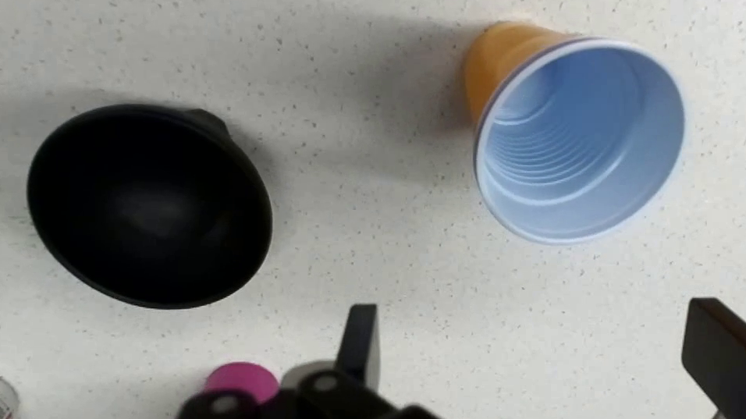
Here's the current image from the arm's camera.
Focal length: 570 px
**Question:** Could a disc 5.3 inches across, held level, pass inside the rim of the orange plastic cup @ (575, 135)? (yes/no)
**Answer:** no

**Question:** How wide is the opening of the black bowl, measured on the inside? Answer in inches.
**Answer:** 4.5 inches

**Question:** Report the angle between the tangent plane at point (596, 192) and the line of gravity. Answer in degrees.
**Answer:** 10°

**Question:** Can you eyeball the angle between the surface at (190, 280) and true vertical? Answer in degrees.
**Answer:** 13°

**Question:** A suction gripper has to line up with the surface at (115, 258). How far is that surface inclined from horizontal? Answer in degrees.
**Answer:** 77°

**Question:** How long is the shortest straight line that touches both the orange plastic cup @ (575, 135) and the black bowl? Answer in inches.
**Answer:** 4.4 inches

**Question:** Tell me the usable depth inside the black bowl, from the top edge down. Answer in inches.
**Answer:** 2.0 inches

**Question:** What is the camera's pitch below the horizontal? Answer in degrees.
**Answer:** 62°

